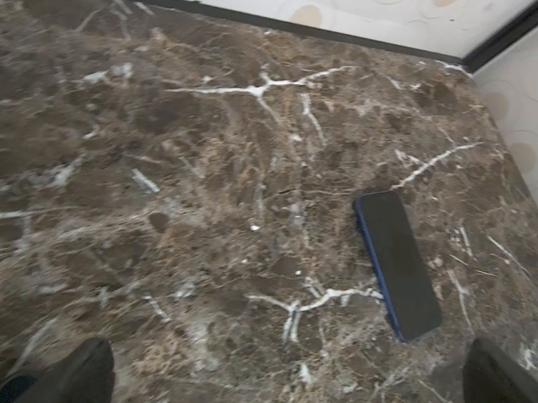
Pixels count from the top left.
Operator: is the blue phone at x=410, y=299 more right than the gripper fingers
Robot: yes
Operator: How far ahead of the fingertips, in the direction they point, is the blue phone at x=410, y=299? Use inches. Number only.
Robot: 8
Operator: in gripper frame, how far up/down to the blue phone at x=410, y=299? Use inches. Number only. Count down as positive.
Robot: 8
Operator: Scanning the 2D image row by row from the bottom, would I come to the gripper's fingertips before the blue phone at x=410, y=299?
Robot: yes
